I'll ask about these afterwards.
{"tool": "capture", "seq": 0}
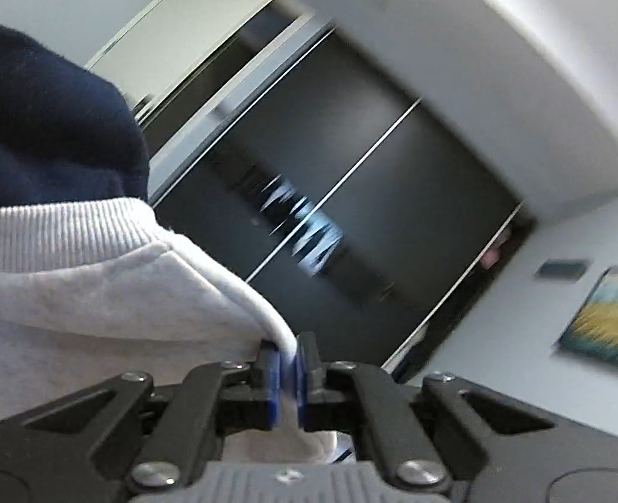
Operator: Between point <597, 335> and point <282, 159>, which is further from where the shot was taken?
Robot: Point <282, 159>, by depth.
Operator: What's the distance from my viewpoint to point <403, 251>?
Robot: 2.64 m.
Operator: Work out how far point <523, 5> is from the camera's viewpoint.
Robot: It's about 1.65 m away.
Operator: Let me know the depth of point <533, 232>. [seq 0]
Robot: Depth: 2.67 m.
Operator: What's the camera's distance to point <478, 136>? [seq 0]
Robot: I'd estimate 2.57 m.
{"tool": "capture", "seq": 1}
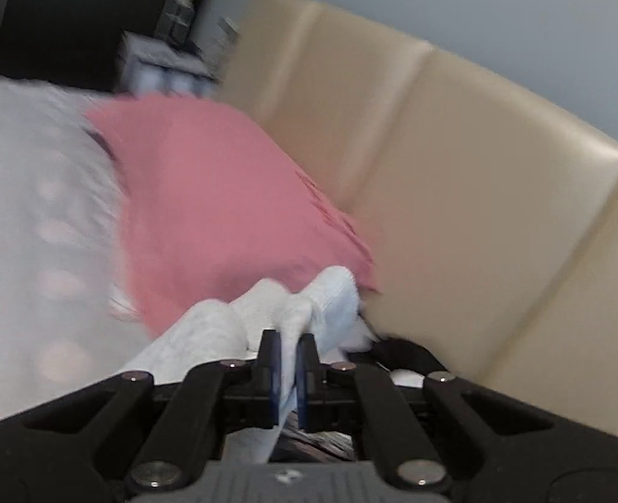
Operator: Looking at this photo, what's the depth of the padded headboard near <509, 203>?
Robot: The padded headboard near <509, 203> sits about 0.66 m away.
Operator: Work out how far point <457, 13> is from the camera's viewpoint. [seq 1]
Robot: Around 0.86 m.
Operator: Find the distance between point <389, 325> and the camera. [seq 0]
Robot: Somewhere near 2.63 m.
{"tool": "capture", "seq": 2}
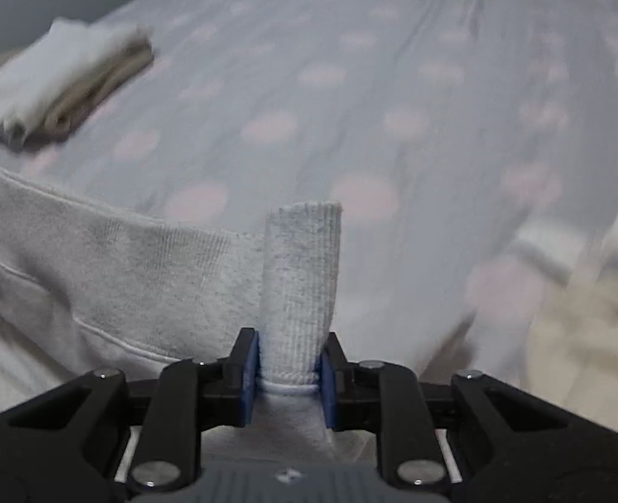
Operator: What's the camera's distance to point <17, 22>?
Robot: 1.51 m, roughly.
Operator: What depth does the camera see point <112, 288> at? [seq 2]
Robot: Close to 0.18 m.
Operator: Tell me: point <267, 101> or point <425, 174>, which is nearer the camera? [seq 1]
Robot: Point <425, 174>, it seems.
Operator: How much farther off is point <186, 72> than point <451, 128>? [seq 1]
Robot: About 0.86 m.
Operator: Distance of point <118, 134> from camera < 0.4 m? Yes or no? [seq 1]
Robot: No.
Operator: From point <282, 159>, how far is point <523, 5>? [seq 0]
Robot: I get 1.60 m.
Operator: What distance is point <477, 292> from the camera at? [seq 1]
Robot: It's about 0.70 m away.
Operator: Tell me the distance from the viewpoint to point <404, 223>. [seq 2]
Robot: Approximately 0.44 m.
